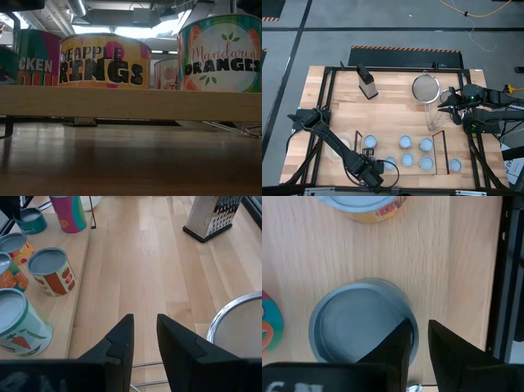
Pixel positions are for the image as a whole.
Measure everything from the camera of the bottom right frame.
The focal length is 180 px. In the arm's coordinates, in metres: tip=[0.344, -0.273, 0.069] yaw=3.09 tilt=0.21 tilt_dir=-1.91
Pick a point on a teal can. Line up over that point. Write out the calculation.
Teal can: pixel (362, 326)
Going straight down, the gripper lands at: (412, 315)
Error right in the picture: about -0.037 m
Error up in the picture: about -0.005 m
Picture right, in the arm's axes = (cos(yaw), sin(yaw)) = (cos(3.09), sin(3.09)) = (-0.999, 0.052)
Picture up, in the arm's axes = (-sin(yaw), cos(yaw)) = (-0.052, -0.999)
Move = error right * picture right + error up * picture up = -0.037 * (-0.999, 0.052) + (-0.005) * (-0.052, -0.999) = (0.037, 0.003) m
New position = tip + move = (0.344, -0.273) + (0.037, 0.003) = (0.381, -0.270) m
Distance to move = sqrt(0.037^2 + 0.003^2) = 0.037 m
Already lined up (within 0.02 m)? 0.037 >= 0.02, so no
